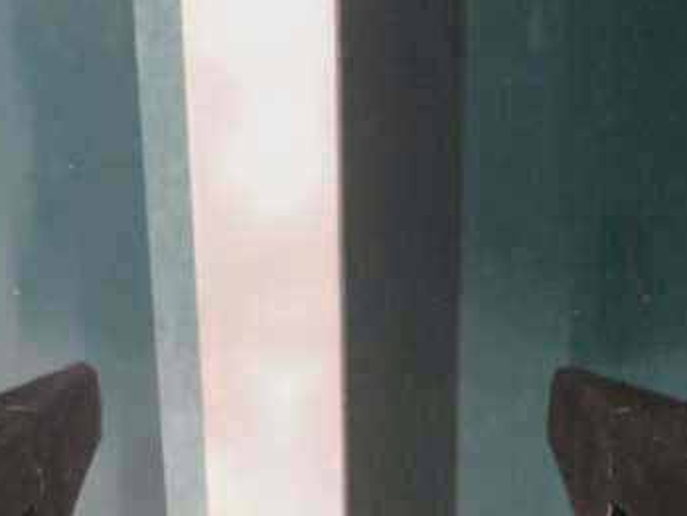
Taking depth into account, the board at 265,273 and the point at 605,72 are five centimetres apart.
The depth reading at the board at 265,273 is seventeen centimetres.
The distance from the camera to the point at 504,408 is eighteen centimetres.
